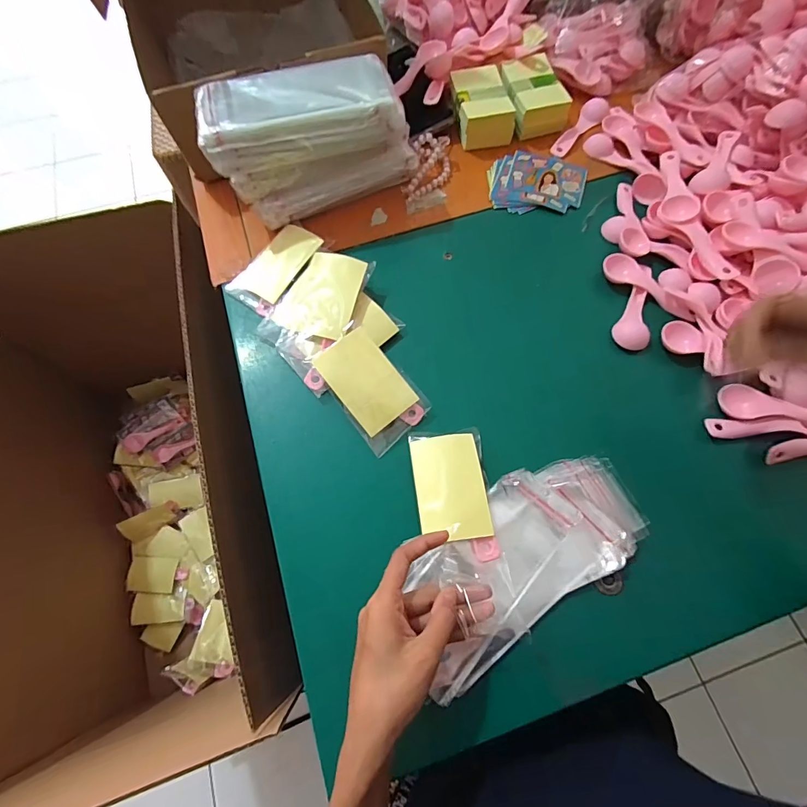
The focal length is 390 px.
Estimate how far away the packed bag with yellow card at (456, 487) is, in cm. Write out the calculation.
Edge pixels: (443, 435), (459, 541)
True size across the line of sight: about 9.4 cm
Size in the image = sqrt((459 - 443)^2 + (541 - 435)^2) = 107 px
Depth = focal length * true size / size in the image = 390 * 9.4 / 107 = 34.3 cm
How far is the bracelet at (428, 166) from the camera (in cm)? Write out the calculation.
Edge pixels: (426, 132), (411, 202)
True size across the line of sight: about 8.8 cm
Size in the image = sqrt((426 - 411)^2 + (202 - 132)^2) = 72 px
Depth = focal length * true size / size in the image = 390 * 8.8 / 72 = 47.7 cm
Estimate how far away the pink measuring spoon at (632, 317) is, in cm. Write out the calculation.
Edge pixels: (646, 290), (619, 346)
True size across the line of sight: about 6.7 cm
Size in the image = sqrt((646 - 619)^2 + (346 - 290)^2) = 62 px
Depth = focal length * true size / size in the image = 390 * 6.7 / 62 = 42.1 cm
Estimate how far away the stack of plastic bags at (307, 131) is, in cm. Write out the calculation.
Edge pixels: (203, 156), (393, 84)
True size across the line of sight: about 22.5 cm
Size in the image = sqrt((393 - 203)^2 + (156 - 84)^2) = 203 px
Depth = focal length * true size / size in the image = 390 * 22.5 / 203 = 43.2 cm
